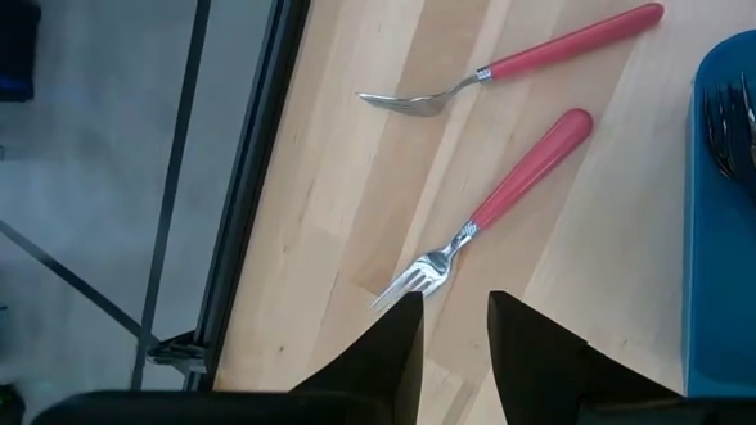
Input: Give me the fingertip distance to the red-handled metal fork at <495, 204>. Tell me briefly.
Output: 17.7 centimeters from the fingertips.
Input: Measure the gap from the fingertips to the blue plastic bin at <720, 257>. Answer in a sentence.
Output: The fingertips are 20.2 centimeters from the blue plastic bin at <720, 257>.
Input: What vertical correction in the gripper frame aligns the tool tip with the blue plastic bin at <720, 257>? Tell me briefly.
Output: It's 3.5 centimeters down in the gripper's frame.
